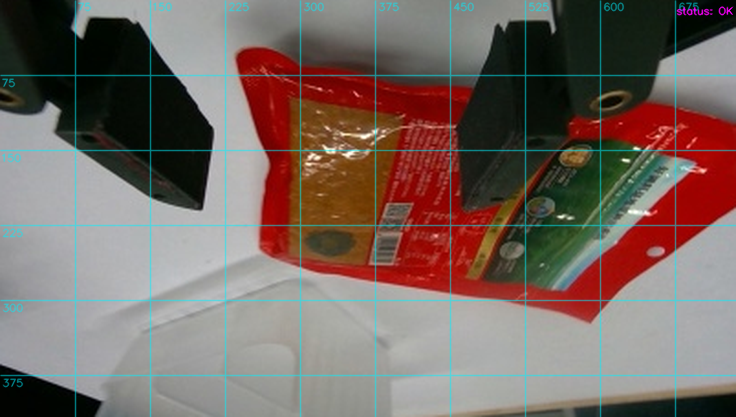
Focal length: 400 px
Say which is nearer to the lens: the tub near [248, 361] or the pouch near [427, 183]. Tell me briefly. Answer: It's the pouch.
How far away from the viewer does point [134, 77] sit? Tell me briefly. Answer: The camera is 7.5 cm from point [134, 77].
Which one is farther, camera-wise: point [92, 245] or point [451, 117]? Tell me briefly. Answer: Point [92, 245] is farther.
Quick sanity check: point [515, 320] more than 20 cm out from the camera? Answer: yes
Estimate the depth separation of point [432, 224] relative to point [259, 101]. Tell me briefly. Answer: My estimate is 5.7 cm.
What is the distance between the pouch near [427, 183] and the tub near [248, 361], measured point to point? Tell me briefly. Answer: The distance is about 18.7 cm.
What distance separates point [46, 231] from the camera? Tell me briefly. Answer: It's 27.8 cm away.
